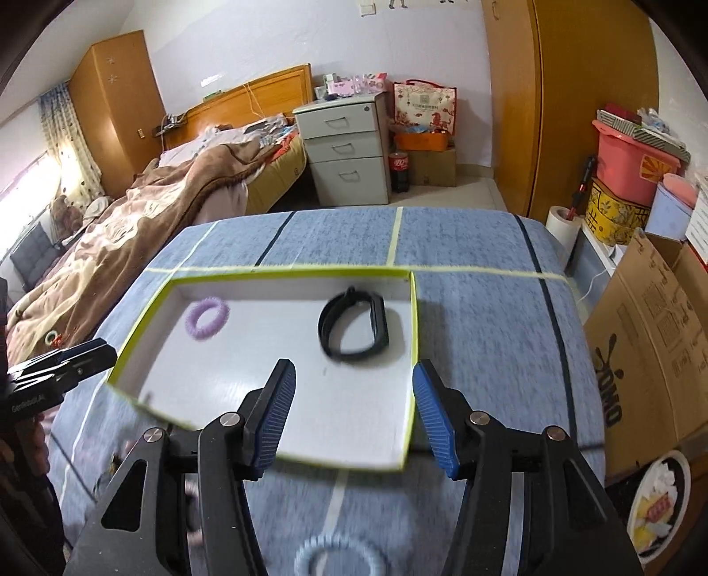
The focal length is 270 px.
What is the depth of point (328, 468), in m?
0.149
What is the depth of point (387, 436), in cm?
15.8
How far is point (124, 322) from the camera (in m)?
0.287
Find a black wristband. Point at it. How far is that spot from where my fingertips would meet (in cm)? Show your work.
Where the fingertips would meet: pixel (354, 373), depth ≈ 12.9 cm
Black wristband: pixel (332, 310), depth ≈ 22.0 cm
Forward = object depth − fingertip depth = 22.0 − 12.9 = 9.1 cm
Right of the fingertips ≈ -1.7 cm
Down from the fingertips ≈ -2.6 cm
Total distance = √(forward² + right² + down²) = √(9.1² + (-1.7)² + (-2.6)²) = 9.6 cm
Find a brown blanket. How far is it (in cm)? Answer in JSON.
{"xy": [166, 199], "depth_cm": 90.5}
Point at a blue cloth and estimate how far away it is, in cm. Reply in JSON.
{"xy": [490, 335], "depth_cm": 19.3}
